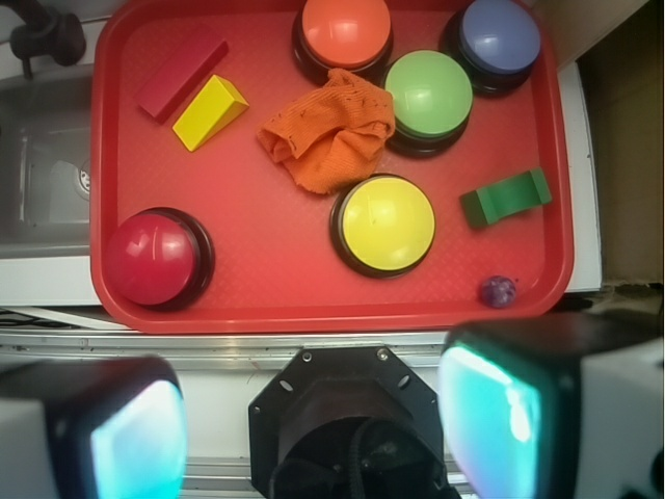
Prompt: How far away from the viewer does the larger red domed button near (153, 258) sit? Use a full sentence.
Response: The camera sees the larger red domed button near (153, 258) at a depth of 0.260 m.

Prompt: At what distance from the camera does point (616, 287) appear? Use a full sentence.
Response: Relative to the camera, point (616, 287) sits at a depth of 0.294 m.

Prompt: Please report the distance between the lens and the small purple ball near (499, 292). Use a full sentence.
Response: The distance from the camera to the small purple ball near (499, 292) comes out to 0.272 m.

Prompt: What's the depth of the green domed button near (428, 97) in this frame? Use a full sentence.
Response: From the viewpoint of this photo, the green domed button near (428, 97) is 0.262 m away.

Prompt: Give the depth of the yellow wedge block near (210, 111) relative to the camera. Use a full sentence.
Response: Seen from the camera, the yellow wedge block near (210, 111) lies at a depth of 0.281 m.

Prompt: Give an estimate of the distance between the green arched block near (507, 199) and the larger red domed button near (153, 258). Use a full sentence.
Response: The larger red domed button near (153, 258) lies at a distance from the green arched block near (507, 199) of about 0.291 m.

